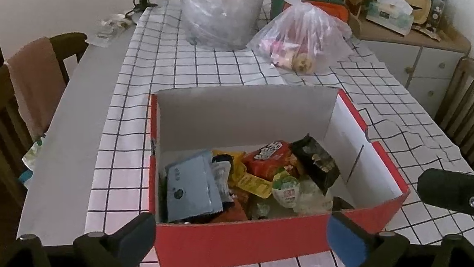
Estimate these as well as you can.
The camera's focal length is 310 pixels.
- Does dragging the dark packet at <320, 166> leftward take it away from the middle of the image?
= no
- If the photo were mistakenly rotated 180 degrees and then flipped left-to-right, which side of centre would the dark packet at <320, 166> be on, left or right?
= right
